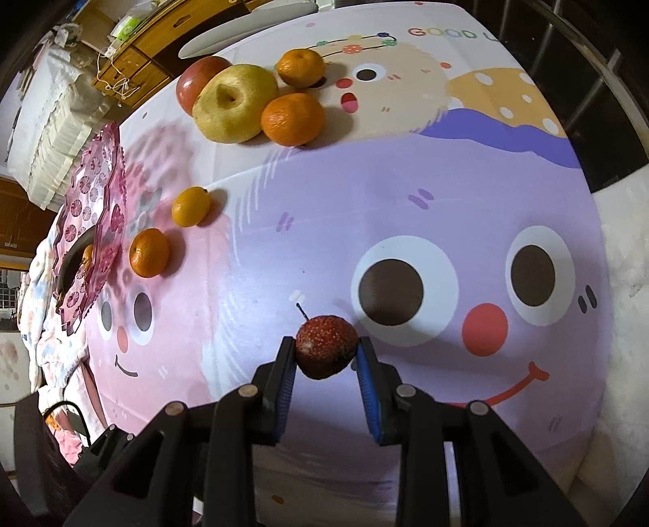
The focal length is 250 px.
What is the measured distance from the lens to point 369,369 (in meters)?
0.092

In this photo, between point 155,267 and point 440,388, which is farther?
point 155,267

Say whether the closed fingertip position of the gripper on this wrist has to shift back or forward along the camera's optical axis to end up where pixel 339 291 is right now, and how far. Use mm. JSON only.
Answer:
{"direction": "forward", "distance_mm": 28}

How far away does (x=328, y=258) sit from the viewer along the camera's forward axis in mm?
160

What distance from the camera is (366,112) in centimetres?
15.9

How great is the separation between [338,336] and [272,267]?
8.1 centimetres

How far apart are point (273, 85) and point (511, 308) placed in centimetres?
23.1

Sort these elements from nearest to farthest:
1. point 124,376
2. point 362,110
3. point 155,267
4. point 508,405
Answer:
1. point 508,405
2. point 362,110
3. point 155,267
4. point 124,376

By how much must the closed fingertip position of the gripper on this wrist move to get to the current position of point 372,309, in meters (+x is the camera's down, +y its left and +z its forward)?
(-0.018, -0.028, 0.022)

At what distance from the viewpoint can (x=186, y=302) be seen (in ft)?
0.633

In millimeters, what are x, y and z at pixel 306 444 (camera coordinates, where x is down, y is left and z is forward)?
(125, 15, 157)

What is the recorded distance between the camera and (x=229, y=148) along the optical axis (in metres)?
0.192

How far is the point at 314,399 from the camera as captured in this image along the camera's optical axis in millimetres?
157

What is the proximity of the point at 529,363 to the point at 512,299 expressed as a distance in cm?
4.7

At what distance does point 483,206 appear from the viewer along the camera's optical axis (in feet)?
0.439

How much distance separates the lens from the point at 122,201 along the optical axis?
0.192 meters

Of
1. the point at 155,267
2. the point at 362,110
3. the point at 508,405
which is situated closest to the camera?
the point at 508,405

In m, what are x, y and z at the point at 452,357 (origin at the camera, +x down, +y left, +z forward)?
(0.049, -0.079, 0.135)

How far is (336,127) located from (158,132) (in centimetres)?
25.8

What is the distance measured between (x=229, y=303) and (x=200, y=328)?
0.128ft

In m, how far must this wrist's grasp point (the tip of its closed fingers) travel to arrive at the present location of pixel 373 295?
0.045

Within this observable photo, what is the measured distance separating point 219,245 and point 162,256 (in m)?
0.060

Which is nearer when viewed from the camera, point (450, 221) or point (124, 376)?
point (450, 221)

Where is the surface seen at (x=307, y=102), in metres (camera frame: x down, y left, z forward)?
(-0.119, 0.013, 0.136)

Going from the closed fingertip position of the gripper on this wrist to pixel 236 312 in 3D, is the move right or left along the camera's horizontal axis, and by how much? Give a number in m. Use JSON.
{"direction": "left", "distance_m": 0.068}

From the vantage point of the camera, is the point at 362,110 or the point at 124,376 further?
the point at 124,376

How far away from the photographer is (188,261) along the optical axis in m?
0.195
